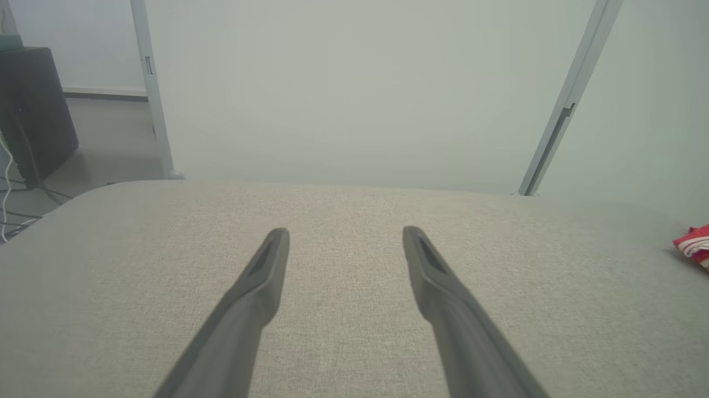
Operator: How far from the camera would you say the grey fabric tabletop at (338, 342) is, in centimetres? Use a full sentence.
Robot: The grey fabric tabletop at (338, 342) lies at roughly 21.1 centimetres from the camera.
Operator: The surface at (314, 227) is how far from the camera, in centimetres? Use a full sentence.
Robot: Relative to the camera, the surface at (314, 227) sits at a depth of 33.3 centimetres.
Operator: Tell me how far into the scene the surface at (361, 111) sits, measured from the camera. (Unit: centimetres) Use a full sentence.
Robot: From the viewpoint of this photo, the surface at (361, 111) is 62.5 centimetres away.
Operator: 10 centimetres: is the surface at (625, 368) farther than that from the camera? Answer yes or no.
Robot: yes
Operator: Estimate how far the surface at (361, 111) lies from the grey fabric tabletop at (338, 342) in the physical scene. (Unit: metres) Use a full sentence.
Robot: Measured in 3D, the distance from the grey fabric tabletop at (338, 342) to the surface at (361, 111) is 0.509 metres.
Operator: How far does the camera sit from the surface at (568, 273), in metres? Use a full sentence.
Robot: In camera coordinates, the surface at (568, 273) has a depth of 0.303 metres.
